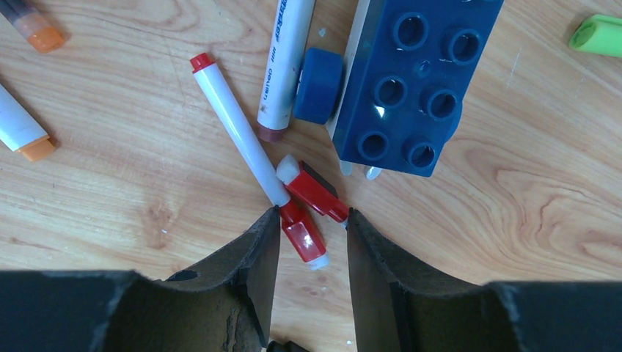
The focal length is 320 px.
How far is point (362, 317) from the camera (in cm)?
10.0
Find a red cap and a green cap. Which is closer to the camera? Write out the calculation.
Red cap: at (298, 226), depth ≈ 15.1 cm
Green cap: at (597, 38), depth ≈ 12.7 cm
Comparison: 12.7 < 15.1
Closer: green cap
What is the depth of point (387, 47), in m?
0.086
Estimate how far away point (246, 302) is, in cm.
7.2
